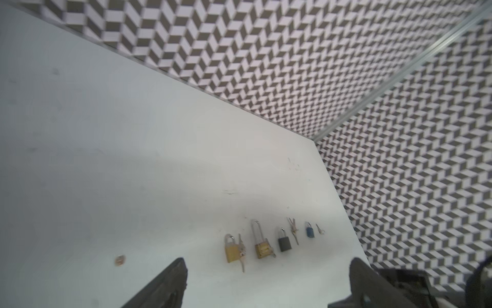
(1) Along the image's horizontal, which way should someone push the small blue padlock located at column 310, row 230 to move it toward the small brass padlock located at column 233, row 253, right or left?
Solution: Left.
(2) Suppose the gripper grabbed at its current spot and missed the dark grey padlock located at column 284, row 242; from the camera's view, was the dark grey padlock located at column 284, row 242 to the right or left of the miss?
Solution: Right.
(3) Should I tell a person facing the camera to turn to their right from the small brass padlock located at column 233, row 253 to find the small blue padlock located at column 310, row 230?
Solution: No.
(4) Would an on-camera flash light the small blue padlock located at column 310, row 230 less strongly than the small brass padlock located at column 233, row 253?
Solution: Yes.
